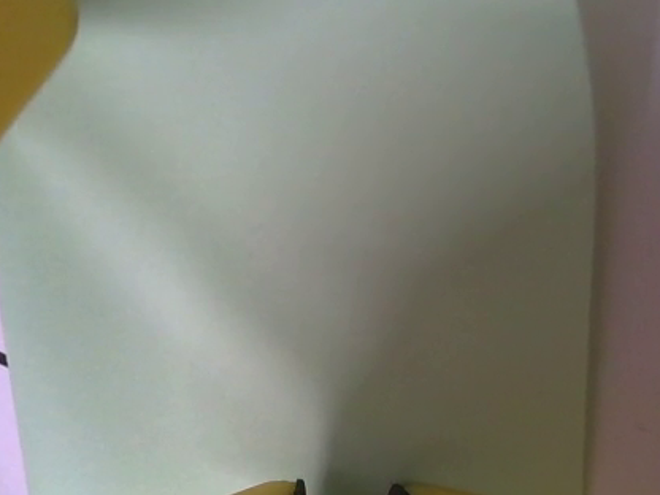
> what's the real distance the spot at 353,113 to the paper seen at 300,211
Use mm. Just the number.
15
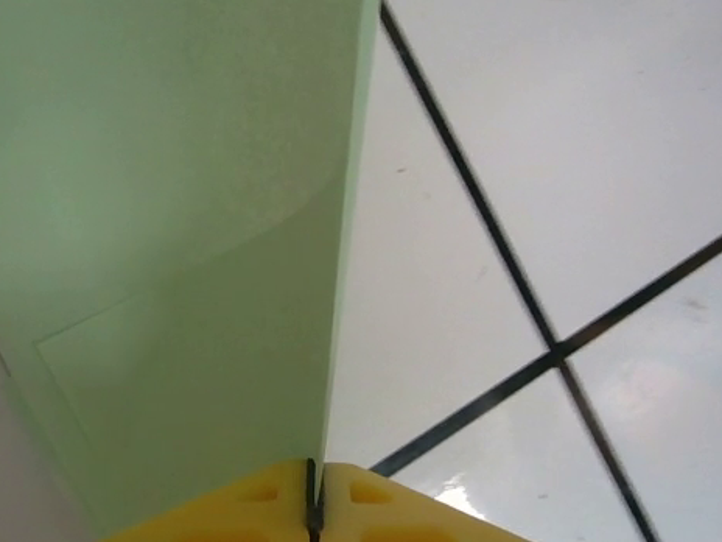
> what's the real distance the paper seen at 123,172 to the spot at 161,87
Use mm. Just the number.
19
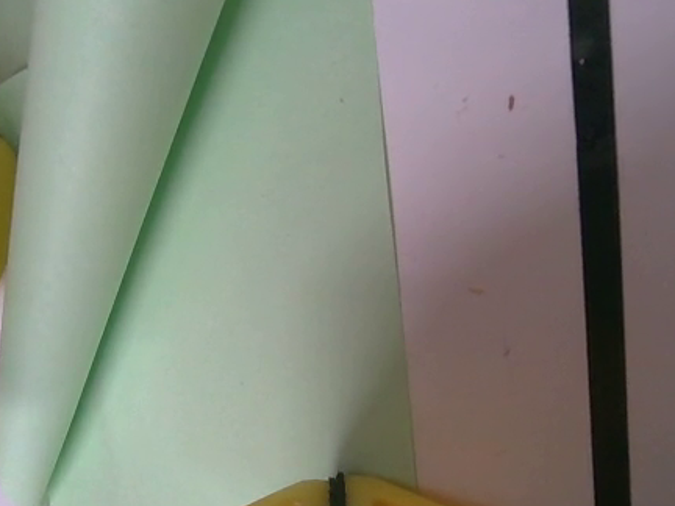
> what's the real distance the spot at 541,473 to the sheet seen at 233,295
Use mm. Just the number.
52
